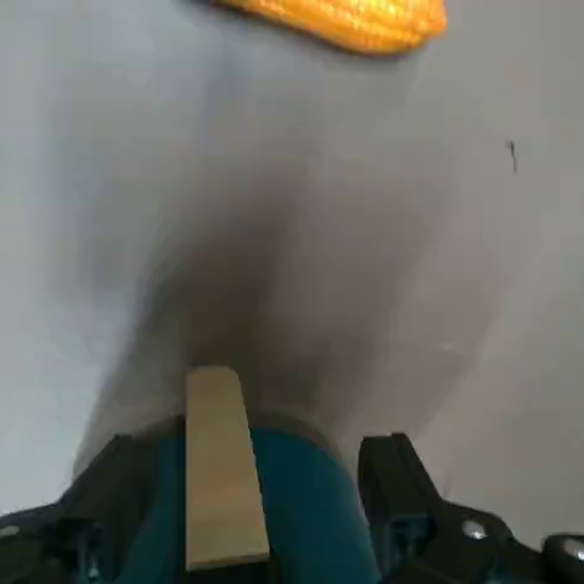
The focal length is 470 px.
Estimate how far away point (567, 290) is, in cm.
34.4
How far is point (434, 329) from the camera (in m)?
0.335
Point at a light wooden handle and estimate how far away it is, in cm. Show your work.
Pixel: (220, 469)
Endpoints: (185, 468), (256, 468)
Size in pixels = 256 - 185 = 71 px
Actual size ≈ 3.5 cm
Distance from the camera = focal length * actual size / size in pixels = 470 * 3.5 / 71 = 23.2 cm
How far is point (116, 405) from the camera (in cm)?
31.0
